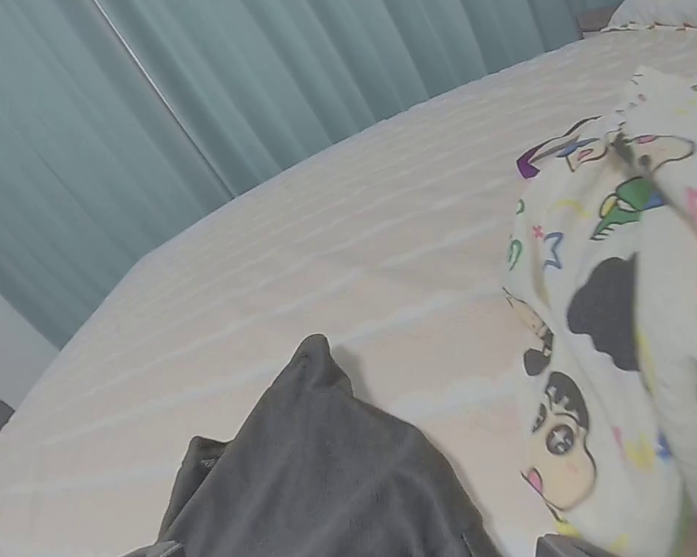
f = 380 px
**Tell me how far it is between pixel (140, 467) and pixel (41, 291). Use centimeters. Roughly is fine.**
228 centimetres

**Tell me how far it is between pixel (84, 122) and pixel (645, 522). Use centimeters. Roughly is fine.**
189 centimetres

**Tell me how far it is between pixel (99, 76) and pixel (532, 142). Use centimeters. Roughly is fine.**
159 centimetres

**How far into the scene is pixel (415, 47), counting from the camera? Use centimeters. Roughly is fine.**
119 centimetres

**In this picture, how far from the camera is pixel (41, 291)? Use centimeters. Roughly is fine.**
187 centimetres

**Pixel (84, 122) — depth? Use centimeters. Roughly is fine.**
137 centimetres

